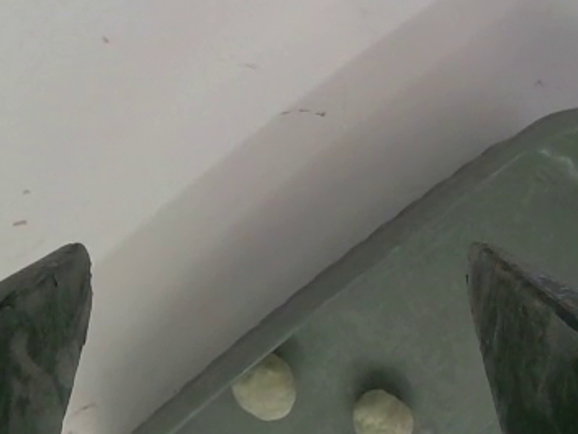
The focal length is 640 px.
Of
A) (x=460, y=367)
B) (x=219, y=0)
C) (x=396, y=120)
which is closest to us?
(x=219, y=0)

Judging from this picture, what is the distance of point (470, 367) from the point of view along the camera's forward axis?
1.198 ft

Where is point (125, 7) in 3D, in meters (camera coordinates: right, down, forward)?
(-0.078, -0.100, 0.299)

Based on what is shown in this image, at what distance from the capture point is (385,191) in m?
0.34

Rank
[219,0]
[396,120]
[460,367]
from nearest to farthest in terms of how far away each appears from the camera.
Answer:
1. [219,0]
2. [396,120]
3. [460,367]

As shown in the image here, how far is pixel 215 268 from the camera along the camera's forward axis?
33.0cm

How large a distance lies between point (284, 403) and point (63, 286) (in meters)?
0.22

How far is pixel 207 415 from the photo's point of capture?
341mm

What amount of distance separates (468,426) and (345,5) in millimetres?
244

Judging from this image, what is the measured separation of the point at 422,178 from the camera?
13.42 inches

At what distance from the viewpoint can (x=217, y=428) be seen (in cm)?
34.3

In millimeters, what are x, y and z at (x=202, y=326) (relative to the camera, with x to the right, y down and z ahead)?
(-45, 56, 334)

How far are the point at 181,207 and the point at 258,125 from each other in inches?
2.22

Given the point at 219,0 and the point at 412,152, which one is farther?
the point at 412,152

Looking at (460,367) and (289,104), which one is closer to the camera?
(289,104)

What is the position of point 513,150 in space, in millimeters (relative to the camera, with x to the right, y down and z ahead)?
(99, -30, 282)

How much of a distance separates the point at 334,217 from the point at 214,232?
0.206 feet

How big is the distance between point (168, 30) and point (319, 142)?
0.09 metres

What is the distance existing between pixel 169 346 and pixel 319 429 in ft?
0.31

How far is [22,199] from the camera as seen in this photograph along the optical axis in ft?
1.01

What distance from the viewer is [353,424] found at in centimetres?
35.8

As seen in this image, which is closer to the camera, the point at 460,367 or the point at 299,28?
the point at 299,28

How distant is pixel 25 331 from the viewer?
0.11 metres
